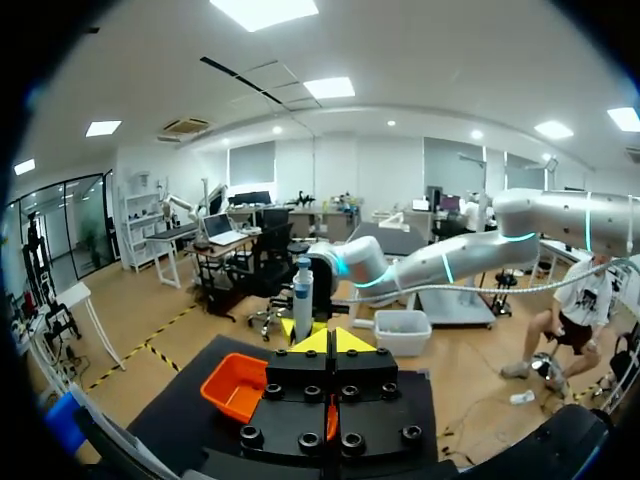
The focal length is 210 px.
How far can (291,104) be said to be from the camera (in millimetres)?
2819

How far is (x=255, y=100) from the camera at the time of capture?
96.71 inches

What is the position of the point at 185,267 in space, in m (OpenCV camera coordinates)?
(-2.583, 0.308, 3.156)

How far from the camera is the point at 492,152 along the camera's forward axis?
3.771 m

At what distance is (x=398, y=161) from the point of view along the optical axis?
14.484 feet

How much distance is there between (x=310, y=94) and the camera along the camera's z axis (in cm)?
247.4

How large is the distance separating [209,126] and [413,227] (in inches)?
159.99

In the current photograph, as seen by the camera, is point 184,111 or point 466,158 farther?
point 184,111

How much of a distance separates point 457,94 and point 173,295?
15.273ft

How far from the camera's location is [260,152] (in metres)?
5.100

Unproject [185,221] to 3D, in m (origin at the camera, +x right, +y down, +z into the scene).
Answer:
(-3.598, -0.718, 4.370)

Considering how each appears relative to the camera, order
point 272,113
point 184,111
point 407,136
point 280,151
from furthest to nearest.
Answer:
point 280,151 > point 407,136 > point 272,113 > point 184,111

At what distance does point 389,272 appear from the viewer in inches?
19.42

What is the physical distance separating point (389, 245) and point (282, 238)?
92.3 centimetres

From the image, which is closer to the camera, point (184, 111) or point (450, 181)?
point (184, 111)

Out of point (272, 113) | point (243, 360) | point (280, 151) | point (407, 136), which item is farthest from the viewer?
point (280, 151)

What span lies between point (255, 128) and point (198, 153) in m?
2.254

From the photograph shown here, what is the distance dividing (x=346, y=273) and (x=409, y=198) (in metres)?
4.648

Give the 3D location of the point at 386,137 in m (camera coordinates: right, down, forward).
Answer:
(1.302, -2.607, 4.293)

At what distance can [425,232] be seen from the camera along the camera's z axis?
4.492 m

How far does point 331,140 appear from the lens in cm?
451.4

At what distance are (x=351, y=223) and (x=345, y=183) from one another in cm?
146.4

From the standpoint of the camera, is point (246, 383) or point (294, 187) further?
point (294, 187)
